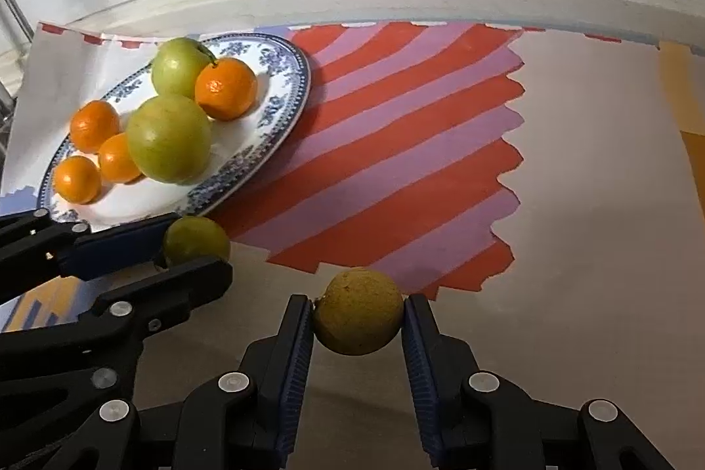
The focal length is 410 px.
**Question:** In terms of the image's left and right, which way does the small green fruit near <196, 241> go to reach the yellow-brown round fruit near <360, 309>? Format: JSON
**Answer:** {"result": "right"}

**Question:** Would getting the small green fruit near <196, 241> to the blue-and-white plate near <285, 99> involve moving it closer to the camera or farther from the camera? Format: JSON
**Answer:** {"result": "farther"}

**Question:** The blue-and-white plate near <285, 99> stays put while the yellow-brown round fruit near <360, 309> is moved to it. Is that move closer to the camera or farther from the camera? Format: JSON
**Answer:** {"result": "farther"}

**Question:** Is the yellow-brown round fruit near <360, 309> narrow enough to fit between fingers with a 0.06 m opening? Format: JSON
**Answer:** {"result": true}

